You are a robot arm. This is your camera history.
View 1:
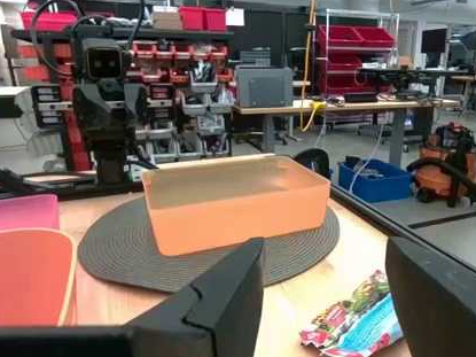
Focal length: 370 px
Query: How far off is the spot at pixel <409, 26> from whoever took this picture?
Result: 502.0 centimeters.
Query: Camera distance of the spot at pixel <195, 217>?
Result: 46.9 centimeters.
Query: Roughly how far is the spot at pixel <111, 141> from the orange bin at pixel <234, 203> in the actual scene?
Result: 33.1 centimeters.
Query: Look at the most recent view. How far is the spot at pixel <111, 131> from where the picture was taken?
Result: 68.3 centimeters.
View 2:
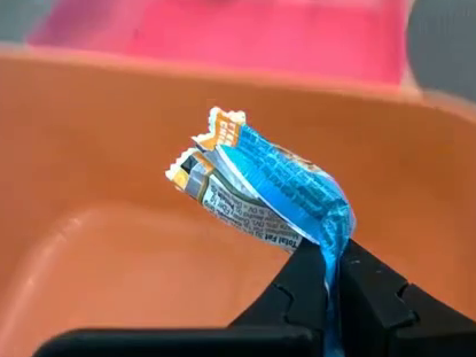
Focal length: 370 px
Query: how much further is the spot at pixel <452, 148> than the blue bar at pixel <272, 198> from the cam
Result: 3.4 centimeters.
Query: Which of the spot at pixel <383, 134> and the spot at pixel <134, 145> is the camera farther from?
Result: The spot at pixel <134, 145>.
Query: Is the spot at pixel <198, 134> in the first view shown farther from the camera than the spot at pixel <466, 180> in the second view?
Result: Yes.
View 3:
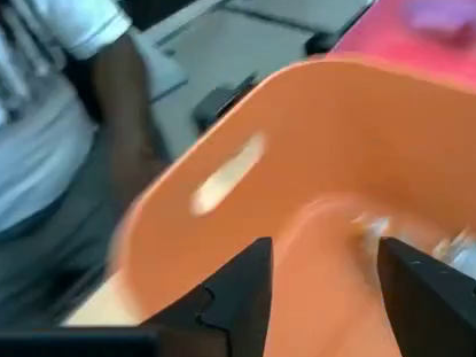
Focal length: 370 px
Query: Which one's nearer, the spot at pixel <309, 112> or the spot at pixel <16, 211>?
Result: The spot at pixel <309, 112>.
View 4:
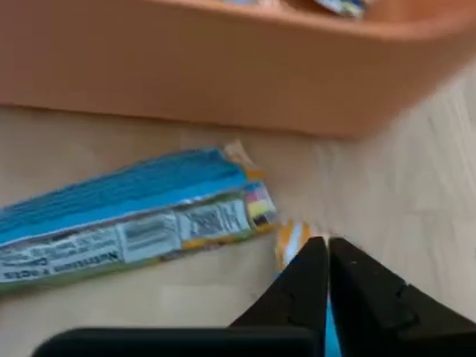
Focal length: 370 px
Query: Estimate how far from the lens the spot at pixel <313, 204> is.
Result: 14.9 centimeters.
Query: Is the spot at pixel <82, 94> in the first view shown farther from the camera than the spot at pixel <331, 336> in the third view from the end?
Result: Yes.
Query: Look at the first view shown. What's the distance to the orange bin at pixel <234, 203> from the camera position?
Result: 47.4 centimeters.
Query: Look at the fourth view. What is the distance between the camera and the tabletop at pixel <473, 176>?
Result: 16.0 centimeters.
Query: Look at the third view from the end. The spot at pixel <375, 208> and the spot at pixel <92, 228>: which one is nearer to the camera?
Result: The spot at pixel <375, 208>.
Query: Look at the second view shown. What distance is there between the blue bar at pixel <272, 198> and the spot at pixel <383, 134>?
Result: 7.1 centimeters.
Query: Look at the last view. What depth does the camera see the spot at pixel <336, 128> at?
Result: 14.9 centimeters.
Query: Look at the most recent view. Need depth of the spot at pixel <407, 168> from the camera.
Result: 16.0 centimeters.
